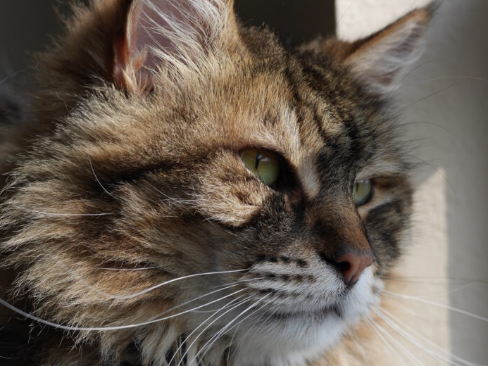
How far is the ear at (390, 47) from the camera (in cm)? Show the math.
Edges: (435, 2), (370, 88)
Real size ~ 4.5 cm
Apparent size = sqrt((435 - 370)**2 + (88 - 2)**2) = 108 px
Focal length ~ 1040 px
Depth = focal length * real size / apparent size = 1040 * 4.5 / 108 = 43.3 cm
